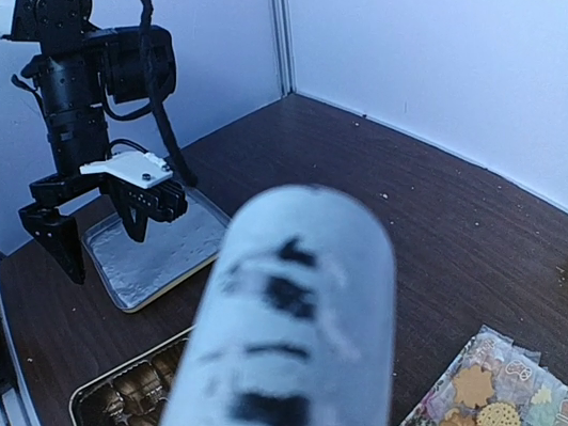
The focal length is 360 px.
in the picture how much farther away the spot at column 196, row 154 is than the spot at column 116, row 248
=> 0.168 m
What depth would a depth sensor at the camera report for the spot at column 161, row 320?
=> 0.382 m
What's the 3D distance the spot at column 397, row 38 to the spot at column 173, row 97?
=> 0.429 m
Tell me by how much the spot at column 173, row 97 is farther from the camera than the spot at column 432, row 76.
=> 0.102 m
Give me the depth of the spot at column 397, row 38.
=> 0.564 m
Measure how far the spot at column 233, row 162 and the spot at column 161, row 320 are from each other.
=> 0.307 m
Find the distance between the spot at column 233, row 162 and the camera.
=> 0.603 m
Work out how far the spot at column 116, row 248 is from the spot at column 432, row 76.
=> 0.570 m
